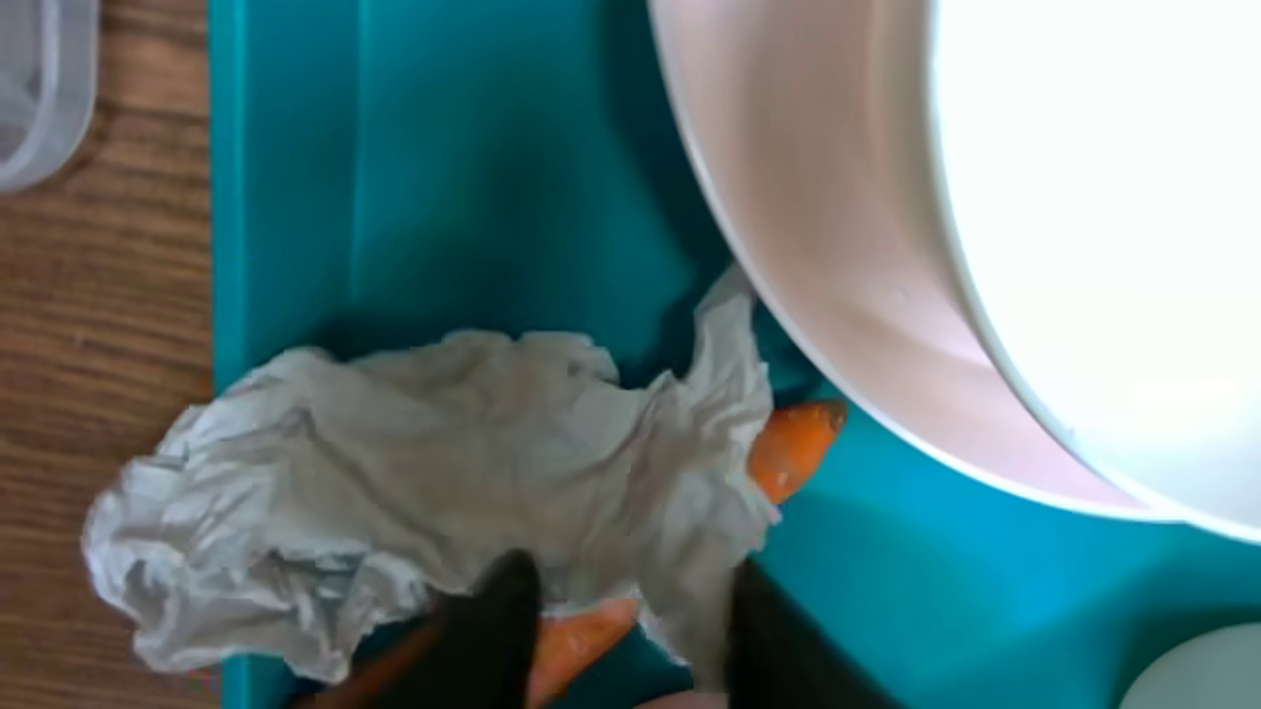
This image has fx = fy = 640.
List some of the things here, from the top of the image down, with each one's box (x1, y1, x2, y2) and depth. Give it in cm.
teal tray: [211, 0, 1261, 709], 10.8 cm
pink bowl: [652, 0, 1168, 520], 9.5 cm
crumpled white tissue: [83, 268, 778, 685], 9.8 cm
orange carrot: [749, 400, 847, 504], 10.8 cm
orange carrot: [526, 599, 638, 709], 10.7 cm

